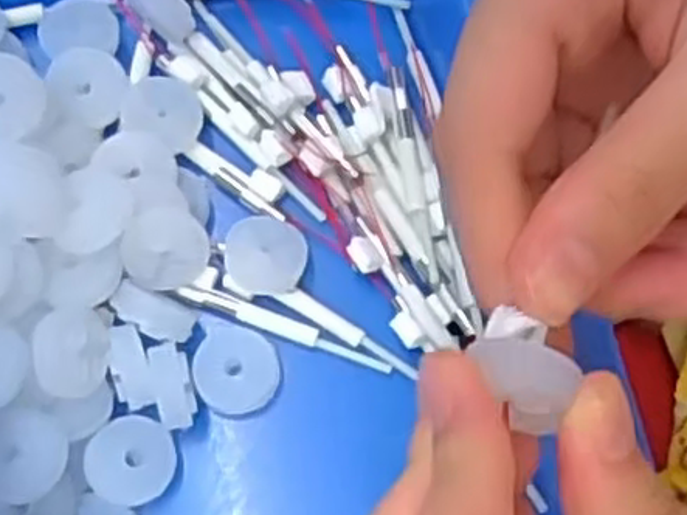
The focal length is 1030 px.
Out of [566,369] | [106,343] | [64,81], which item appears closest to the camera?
[566,369]

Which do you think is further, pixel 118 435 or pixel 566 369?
pixel 118 435

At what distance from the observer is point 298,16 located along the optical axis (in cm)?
29.0

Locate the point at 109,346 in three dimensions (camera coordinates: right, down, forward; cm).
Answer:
(-5.5, 2.1, 24.5)

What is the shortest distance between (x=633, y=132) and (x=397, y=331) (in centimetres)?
9.7

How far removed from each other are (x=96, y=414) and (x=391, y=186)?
92mm

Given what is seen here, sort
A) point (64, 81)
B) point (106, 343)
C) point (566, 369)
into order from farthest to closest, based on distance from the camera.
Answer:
point (64, 81), point (106, 343), point (566, 369)

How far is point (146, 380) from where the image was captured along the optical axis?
0.811ft

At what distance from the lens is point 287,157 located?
0.885ft

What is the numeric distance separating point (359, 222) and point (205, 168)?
4.5 cm

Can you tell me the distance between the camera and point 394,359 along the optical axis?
0.26 metres

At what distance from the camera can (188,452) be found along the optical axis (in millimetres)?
251

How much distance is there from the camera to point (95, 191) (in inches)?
9.65

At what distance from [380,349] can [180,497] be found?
0.197ft

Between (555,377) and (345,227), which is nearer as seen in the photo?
(555,377)

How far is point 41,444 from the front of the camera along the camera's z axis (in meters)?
0.23

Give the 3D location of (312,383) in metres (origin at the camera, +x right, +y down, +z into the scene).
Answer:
(-0.008, 0.032, 0.259)

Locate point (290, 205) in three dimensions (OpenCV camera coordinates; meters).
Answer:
(-0.014, -0.014, 0.273)

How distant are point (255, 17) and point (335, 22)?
2.3 cm

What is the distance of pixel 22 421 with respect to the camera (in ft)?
0.76

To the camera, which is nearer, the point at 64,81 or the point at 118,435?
the point at 118,435

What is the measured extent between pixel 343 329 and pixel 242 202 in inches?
1.76

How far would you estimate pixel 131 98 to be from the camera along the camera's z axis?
272 mm
